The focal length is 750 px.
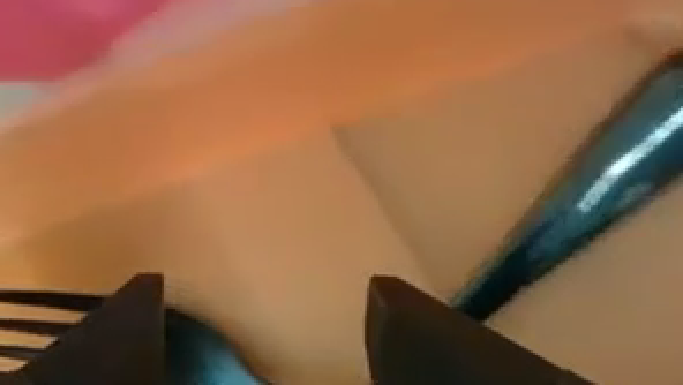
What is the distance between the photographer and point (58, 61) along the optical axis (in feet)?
0.482

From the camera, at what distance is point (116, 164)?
0.148 m

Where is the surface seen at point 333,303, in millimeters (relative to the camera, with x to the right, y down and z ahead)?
(-2, 22, 151)

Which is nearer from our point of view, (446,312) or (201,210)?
(446,312)

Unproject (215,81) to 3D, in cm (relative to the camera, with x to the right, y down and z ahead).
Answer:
(-2.5, -2.1, 14.3)

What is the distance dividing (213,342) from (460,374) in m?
0.081

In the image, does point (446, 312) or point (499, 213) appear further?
point (499, 213)

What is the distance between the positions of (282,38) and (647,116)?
0.065 m

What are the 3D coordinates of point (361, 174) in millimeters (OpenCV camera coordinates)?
(3, -4, 150)

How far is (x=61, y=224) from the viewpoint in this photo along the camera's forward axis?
15.5cm

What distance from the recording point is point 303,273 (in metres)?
0.152

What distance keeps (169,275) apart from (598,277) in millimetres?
82

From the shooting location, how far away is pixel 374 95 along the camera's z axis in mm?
148

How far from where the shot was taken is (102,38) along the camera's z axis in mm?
150

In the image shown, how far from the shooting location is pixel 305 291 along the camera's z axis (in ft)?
0.497

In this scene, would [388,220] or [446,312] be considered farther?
[388,220]

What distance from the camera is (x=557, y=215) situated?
0.142 metres

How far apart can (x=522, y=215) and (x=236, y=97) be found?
0.058 metres

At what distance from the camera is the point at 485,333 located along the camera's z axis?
0.293ft
